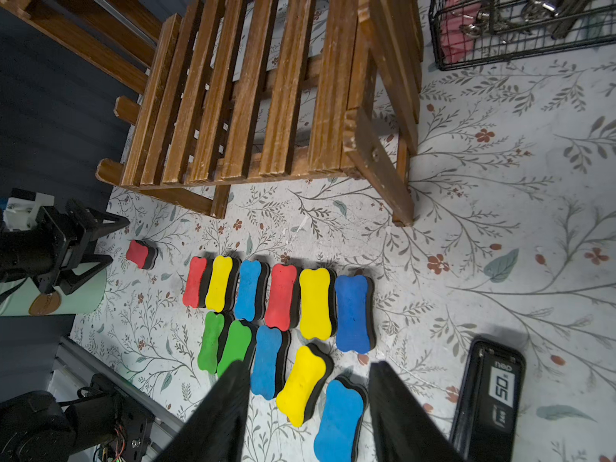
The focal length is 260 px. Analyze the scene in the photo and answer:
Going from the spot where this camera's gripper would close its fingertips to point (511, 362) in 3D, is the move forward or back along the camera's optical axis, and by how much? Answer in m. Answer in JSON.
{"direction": "forward", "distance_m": 0.091}

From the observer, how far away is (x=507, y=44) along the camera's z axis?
256mm

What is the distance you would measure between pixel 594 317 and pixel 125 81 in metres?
0.502

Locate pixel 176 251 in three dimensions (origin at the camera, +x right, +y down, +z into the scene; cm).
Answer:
(-23.6, 3.5, 47.1)

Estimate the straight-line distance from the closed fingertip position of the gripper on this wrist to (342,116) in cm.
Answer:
13.6

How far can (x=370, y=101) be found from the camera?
16.9cm

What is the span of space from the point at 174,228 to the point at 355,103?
43.8cm

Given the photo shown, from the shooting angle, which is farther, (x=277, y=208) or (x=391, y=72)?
(x=277, y=208)

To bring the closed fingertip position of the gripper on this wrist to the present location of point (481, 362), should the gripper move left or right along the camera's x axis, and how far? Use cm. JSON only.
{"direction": "right", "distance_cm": 12.9}

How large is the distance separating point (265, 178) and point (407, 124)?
0.470ft

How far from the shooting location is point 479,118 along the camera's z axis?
0.261 metres

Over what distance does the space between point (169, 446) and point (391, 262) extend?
9.72 inches

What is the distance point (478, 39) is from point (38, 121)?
2.697 ft

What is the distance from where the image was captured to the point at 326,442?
0.833 feet

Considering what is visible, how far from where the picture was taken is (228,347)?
0.335 metres

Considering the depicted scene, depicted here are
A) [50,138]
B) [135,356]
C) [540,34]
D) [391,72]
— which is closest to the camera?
[391,72]

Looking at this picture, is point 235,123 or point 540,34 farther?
point 540,34

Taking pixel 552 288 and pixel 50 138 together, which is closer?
pixel 552 288

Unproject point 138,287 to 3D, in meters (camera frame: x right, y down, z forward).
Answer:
(-0.329, 0.101, 0.508)

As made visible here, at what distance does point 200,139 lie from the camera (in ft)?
0.773

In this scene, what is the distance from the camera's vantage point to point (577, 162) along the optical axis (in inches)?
8.46

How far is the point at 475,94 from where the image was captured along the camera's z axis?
10.52 inches

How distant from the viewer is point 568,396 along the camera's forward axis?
7.55 inches

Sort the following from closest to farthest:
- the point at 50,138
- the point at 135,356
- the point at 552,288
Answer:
the point at 552,288
the point at 135,356
the point at 50,138

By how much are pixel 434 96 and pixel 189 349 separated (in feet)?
1.523

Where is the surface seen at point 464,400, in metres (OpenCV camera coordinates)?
(0.129, 0.130, 0.214)

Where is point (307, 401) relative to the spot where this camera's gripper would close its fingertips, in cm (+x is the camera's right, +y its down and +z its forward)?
(-0.2, 11.5, 17.5)
